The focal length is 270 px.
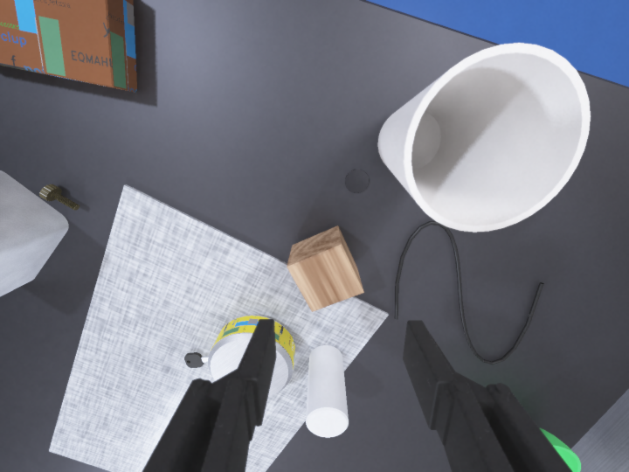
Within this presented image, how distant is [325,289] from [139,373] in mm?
265

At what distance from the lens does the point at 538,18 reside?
82.9 centimetres

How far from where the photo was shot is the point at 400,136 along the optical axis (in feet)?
0.416

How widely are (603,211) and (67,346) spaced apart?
563mm

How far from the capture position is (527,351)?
295 mm

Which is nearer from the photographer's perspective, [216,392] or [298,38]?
[216,392]

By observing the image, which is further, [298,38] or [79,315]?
[79,315]

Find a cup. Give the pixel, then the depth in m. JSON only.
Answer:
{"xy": [490, 137], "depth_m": 0.161}

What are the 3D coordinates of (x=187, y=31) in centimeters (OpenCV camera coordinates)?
(-9.3, -15.1, 19.7)

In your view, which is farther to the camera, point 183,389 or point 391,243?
point 183,389

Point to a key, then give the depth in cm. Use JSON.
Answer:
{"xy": [195, 359], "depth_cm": 30.2}

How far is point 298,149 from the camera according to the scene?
22.5cm

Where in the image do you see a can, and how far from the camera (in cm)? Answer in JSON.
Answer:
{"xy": [237, 343], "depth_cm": 25.2}

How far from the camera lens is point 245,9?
192 millimetres

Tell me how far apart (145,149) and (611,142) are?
38.4cm

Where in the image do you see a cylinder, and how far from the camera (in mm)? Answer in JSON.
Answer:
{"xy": [326, 392], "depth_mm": 239}

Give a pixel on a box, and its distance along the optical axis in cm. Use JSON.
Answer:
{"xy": [71, 39], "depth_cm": 17.8}

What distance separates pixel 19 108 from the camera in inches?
8.62

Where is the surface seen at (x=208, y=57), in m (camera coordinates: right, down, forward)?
(-0.080, -0.135, 0.203)

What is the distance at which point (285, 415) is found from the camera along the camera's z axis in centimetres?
33.5

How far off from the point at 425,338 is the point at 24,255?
318 millimetres

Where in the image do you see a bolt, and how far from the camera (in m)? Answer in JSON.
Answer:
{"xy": [56, 194], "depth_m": 0.235}

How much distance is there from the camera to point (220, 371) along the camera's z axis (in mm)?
265
